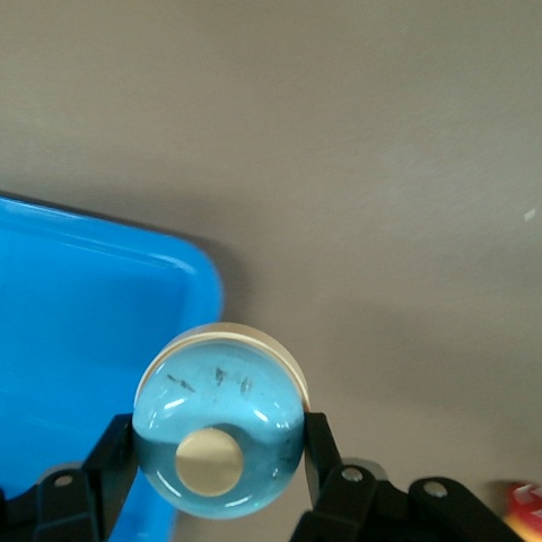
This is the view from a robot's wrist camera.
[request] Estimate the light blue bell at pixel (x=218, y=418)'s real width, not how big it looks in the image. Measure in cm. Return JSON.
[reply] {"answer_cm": 5.4}
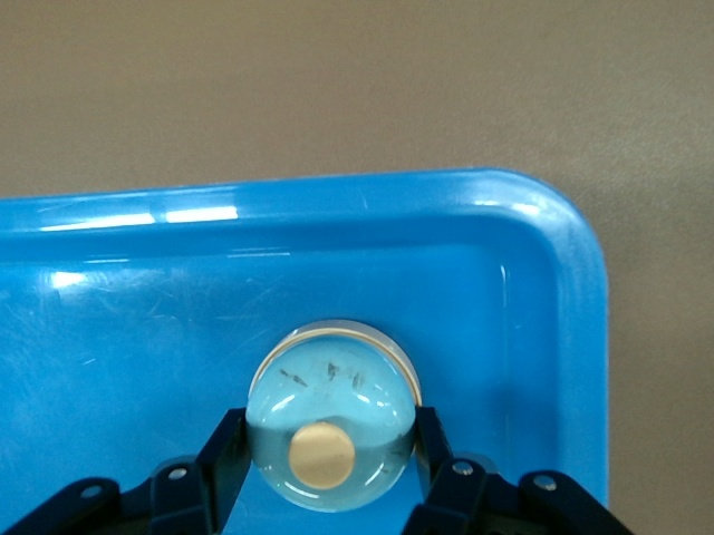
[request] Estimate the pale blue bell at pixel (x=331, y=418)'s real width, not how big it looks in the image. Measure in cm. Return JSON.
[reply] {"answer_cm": 5.4}
